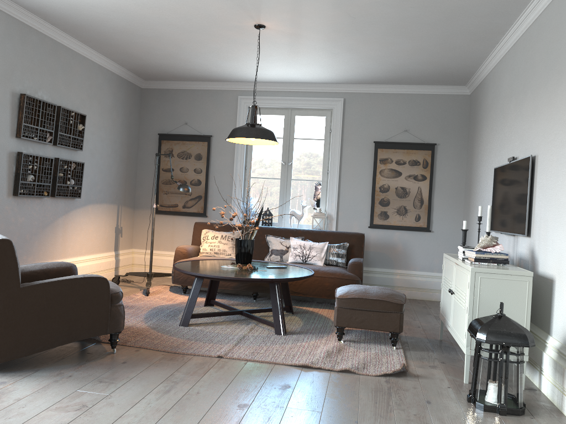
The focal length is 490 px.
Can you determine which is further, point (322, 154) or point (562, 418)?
point (322, 154)

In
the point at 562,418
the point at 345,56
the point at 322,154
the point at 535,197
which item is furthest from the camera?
the point at 322,154

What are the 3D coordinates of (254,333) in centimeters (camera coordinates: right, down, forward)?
(-24, 104, 406)

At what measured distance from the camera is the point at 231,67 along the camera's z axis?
5.95 meters

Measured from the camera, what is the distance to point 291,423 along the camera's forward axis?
7.98 ft

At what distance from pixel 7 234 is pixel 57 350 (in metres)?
1.71

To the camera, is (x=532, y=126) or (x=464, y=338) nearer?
(x=464, y=338)

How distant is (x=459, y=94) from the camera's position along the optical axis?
6.25 m

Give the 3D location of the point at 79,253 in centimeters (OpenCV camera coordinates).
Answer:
(-237, 52, 570)

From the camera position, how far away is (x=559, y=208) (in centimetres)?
312

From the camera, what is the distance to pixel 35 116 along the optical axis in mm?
4730

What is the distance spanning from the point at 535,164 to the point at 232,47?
3.20m

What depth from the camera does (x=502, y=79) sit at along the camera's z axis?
471 centimetres

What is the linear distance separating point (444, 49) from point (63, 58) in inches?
155

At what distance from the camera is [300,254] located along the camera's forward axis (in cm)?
562

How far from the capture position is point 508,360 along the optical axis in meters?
2.72

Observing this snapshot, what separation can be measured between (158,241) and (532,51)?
16.8 ft

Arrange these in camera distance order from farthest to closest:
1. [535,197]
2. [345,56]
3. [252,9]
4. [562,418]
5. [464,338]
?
1. [345,56]
2. [252,9]
3. [535,197]
4. [464,338]
5. [562,418]

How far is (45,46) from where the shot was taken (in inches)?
193

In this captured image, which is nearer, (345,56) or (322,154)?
(345,56)

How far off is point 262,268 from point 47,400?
238 cm

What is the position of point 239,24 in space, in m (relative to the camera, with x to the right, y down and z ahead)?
(-0.40, -1.71, 4.53)

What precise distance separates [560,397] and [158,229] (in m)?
5.36
